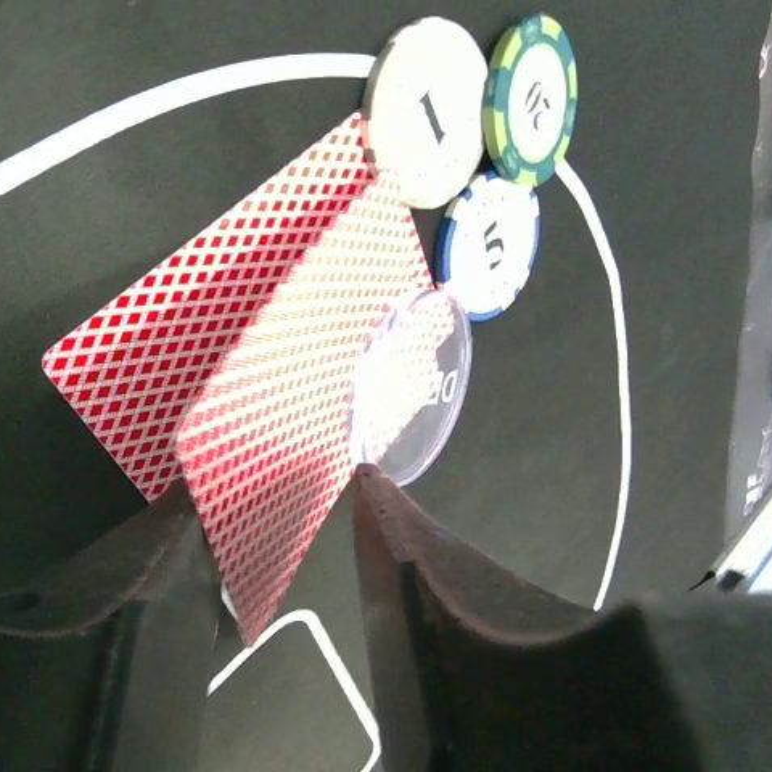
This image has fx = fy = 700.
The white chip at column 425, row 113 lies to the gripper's right.
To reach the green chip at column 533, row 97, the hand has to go right.
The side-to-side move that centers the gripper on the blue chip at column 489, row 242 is 2.1 in to the right.
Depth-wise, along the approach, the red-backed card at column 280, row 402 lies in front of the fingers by 0.2 in.
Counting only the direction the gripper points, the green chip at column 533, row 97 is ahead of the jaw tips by 3.3 in.
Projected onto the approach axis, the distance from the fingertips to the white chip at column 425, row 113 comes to 2.5 in.
